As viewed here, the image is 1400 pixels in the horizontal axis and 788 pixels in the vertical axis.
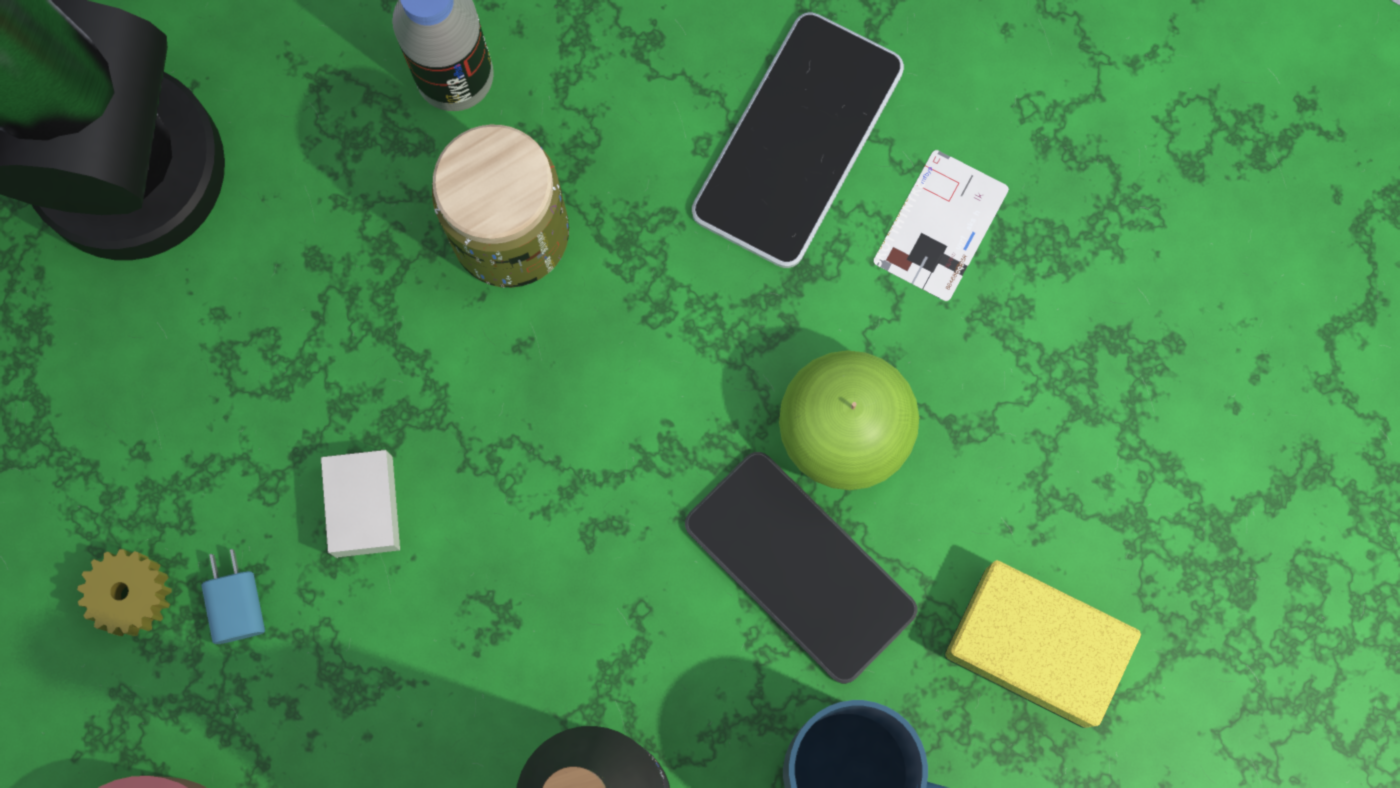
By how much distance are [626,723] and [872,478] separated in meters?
0.210

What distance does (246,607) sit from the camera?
1.211 metres

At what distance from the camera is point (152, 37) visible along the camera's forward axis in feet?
3.822

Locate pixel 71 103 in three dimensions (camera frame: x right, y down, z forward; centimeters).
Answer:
(-34.5, -16.0, 110.0)

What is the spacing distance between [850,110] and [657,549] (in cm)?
30.6

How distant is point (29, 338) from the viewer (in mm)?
1263

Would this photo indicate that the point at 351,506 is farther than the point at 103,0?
No

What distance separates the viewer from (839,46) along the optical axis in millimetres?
1289

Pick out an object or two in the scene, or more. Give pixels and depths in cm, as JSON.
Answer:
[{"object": "phone", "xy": [801, 567], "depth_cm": 122.1}, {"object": "jar", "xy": [500, 205], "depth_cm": 116.4}]

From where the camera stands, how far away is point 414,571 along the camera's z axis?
1.231m

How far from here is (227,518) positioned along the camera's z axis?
4.065 ft

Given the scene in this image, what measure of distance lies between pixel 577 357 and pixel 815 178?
0.620ft

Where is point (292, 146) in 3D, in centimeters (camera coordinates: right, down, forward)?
(-26.2, -15.9, 128.7)

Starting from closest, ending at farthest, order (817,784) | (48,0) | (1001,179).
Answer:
(48,0) → (817,784) → (1001,179)

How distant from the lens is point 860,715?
120.7cm

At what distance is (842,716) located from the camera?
1.207 meters

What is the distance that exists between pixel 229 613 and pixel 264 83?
13.55 inches

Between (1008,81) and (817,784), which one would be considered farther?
(1008,81)
